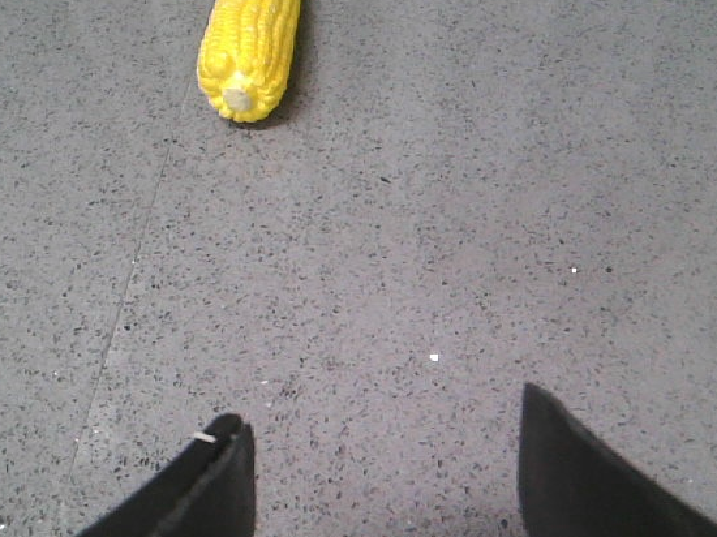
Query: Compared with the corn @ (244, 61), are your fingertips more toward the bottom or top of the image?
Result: The fingertips are closer to the bottom edge than the corn @ (244, 61).
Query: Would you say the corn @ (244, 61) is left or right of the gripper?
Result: left
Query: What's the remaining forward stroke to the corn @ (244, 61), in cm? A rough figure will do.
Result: 26 centimeters more.
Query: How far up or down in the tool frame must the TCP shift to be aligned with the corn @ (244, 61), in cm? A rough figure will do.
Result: Go 6 centimeters up.
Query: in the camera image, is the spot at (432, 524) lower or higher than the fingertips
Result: In the camera image, the spot at (432, 524) appears lower than the fingertips.
